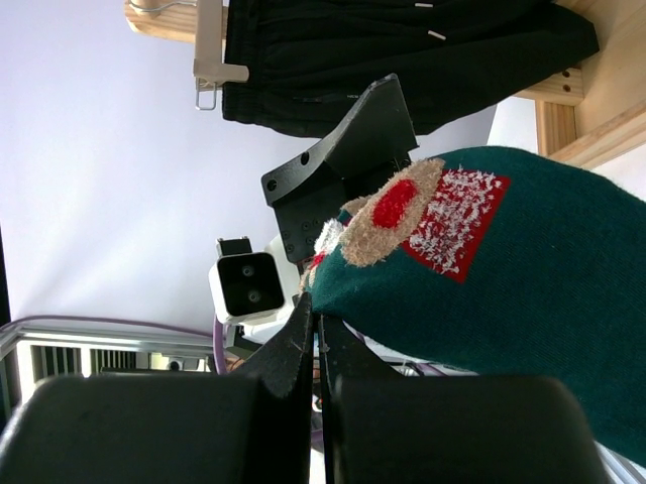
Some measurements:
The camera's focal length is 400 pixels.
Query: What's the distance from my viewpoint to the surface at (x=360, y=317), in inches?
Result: About 5.0 inches from the camera.
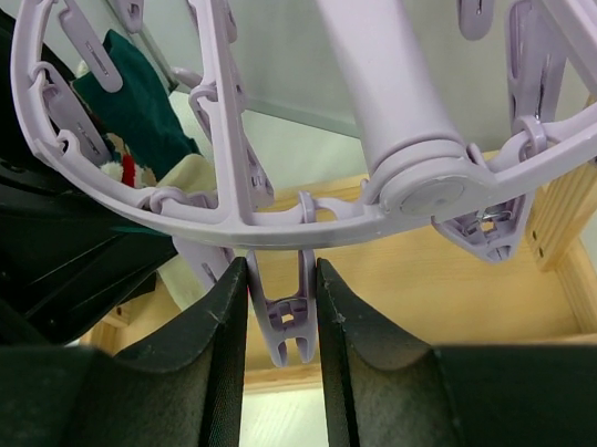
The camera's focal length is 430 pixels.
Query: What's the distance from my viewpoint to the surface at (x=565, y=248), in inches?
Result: About 17.1 inches from the camera.
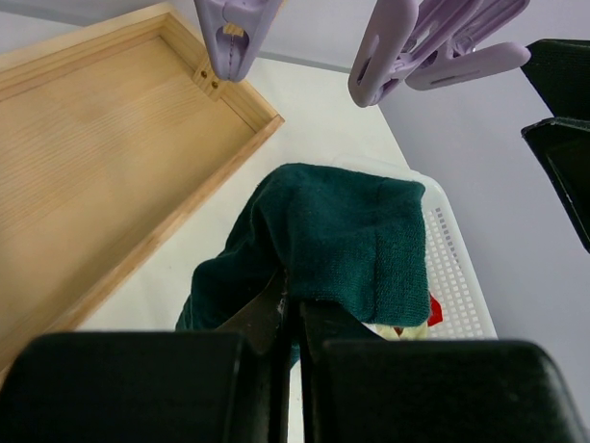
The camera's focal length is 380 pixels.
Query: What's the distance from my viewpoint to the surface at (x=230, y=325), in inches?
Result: About 3.4 inches from the camera.
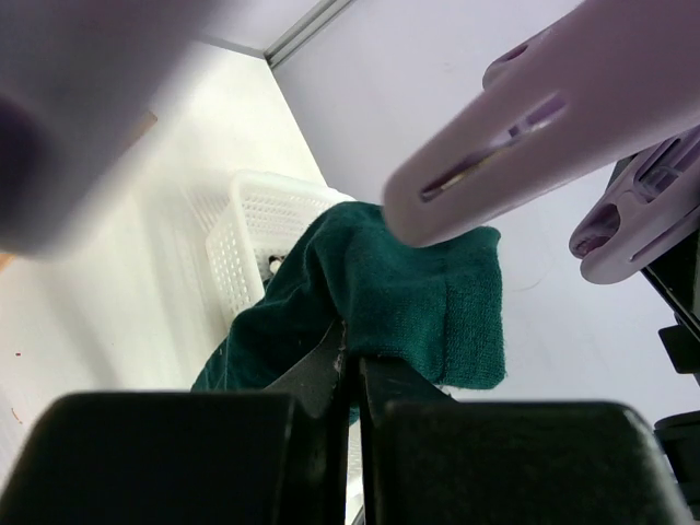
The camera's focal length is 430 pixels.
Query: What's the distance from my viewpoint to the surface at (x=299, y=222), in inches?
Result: About 23.6 inches from the camera.
